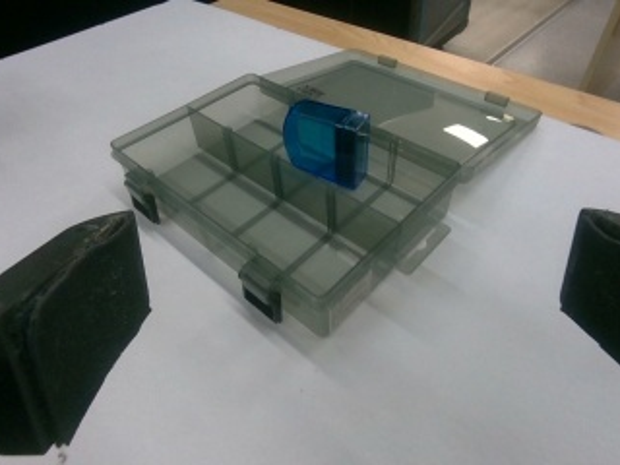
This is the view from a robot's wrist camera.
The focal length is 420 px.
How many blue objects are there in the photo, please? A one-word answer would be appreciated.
One

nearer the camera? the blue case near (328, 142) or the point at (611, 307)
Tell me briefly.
The point at (611, 307), I think.

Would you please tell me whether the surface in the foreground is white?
Yes, it is white.

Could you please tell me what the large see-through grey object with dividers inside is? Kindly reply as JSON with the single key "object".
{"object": "compartment storage box"}

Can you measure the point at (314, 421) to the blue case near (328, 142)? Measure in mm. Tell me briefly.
About 173 millimeters.

